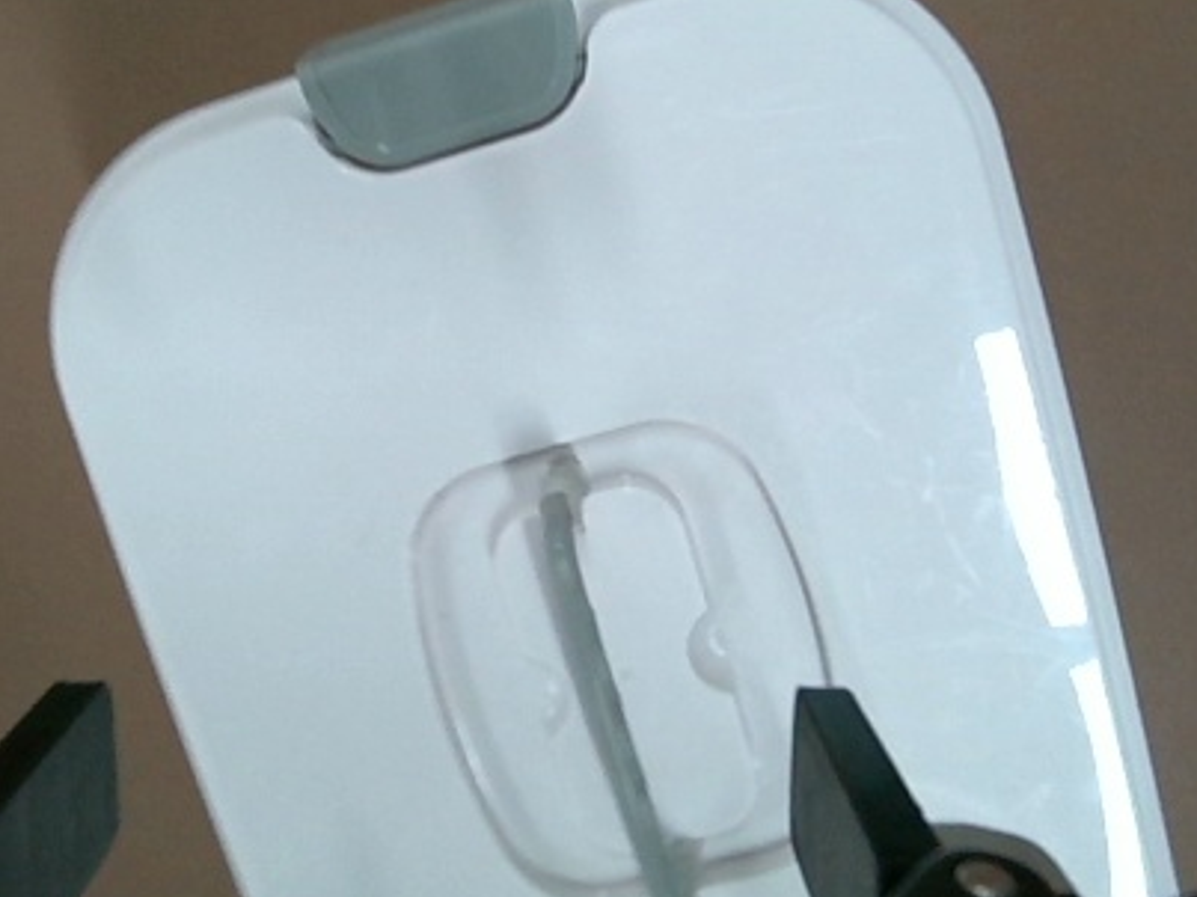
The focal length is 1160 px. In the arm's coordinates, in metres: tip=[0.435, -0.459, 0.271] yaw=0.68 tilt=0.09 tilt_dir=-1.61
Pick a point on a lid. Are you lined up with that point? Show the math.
Lid: pixel (580, 435)
Going straight down, the gripper lands at: (514, 489)
Gap right in the picture ≈ 0.016 m
Gap up in the picture ≈ 0.014 m
Picture right, in the arm's axes = (cos(yaw), sin(yaw)) = (cos(0.68), sin(0.68)) = (0.778, 0.629)
Picture up, in the arm's axes = (-sin(yaw), cos(yaw)) = (-0.629, 0.778)
Move = gap right * picture right + gap up * picture up = 0.016 * (0.778, 0.629) + 0.014 * (-0.629, 0.778) = (0.004, 0.021) m
New position = tip + move = (0.435, -0.459) + (0.004, 0.021) = (0.439, -0.438) m
Distance to move = sqrt(0.004^2 + 0.021^2) = 0.021 m
Lined up (within 0.02 m)? 0.021 >= 0.02, so no
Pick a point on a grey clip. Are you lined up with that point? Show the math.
Grey clip: pixel (473, 69)
Going straight down, the gripper lands at: (514, 489)
Gap right in the picture ≈ -0.007 m
Gap up in the picture ≈ 0.101 m
Picture right, in the arm's axes = (cos(yaw), sin(yaw)) = (cos(0.68), sin(0.68)) = (0.778, 0.629)
Picture up, in the arm's axes = (-sin(yaw), cos(yaw)) = (-0.629, 0.778)
Move = gap right * picture right + gap up * picture up = -0.007 * (0.778, 0.629) + 0.101 * (-0.629, 0.778) = (-0.069, 0.074) m
New position = tip + move = (0.435, -0.459) + (-0.069, 0.074) = (0.366, -0.385) m
Distance to move = sqrt((-0.069)^2 + 0.074^2) = 0.101 m
Lined up (within 0.02 m)? 0.101 >= 0.02, so no
